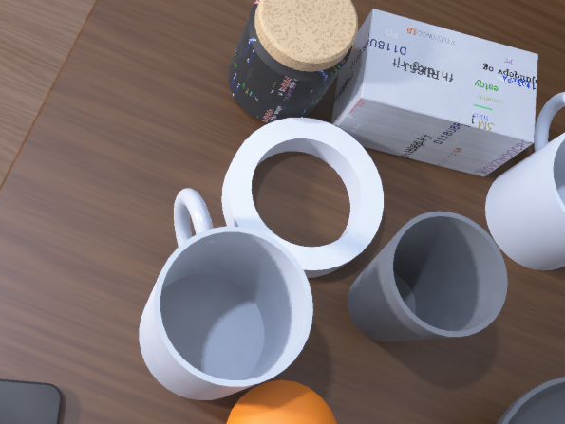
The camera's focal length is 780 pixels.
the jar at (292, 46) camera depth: 0.47 m
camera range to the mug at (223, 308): 0.50 m
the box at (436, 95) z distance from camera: 0.51 m
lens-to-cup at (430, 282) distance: 0.52 m
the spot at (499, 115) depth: 0.52 m
